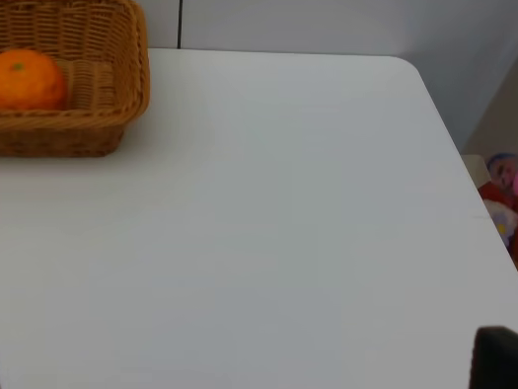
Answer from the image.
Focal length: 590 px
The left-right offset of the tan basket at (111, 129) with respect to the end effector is 8.8 centimetres to the left.
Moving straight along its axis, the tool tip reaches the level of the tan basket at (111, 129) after 38.4 centimetres.
